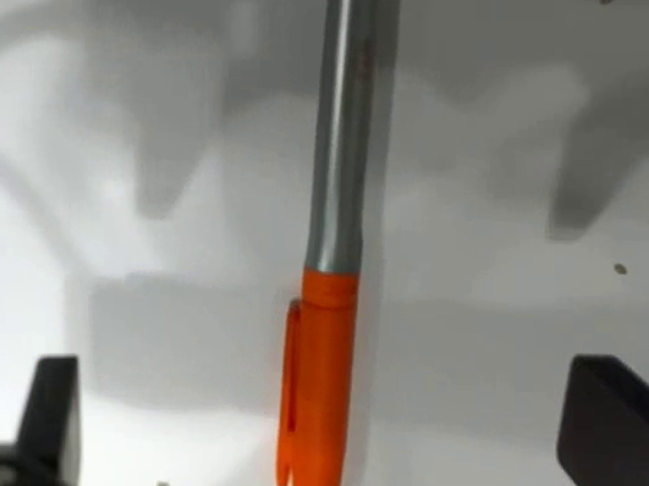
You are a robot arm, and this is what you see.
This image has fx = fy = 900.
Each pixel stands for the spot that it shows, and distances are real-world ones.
Input: Any idea how far the spot at pixel [61, 469] is from the spot at pixel [295, 311]?
Output: distance from the spot at pixel [61, 469] to the spot at pixel [295, 311] is roughly 97 mm
Input: Any idea how far the marker at [335, 224] is from the spot at pixel [564, 332]?
Output: distance from the marker at [335, 224] to the spot at pixel [564, 332] is roughly 61 mm
Input: Any idea how far the spot at pixel [452, 133] is from the spot at pixel [205, 364]?
Output: distance from the spot at pixel [452, 133] to the spot at pixel [205, 364] is roughly 77 mm
Input: Any idea how far the spot at pixel [370, 425] is from the spot at pixel [281, 44]?
Output: distance from the spot at pixel [370, 425] to the spot at pixel [281, 44] is roughly 94 mm
Input: From this vantage point, how far off is the marker at [335, 224]?
Output: The estimated depth of the marker at [335, 224] from the camera is 205 mm.
Input: Compute the depth of the spot at pixel [281, 44] in camera coordinates.
Output: Relative to the camera, the spot at pixel [281, 44] sits at a depth of 198 mm.
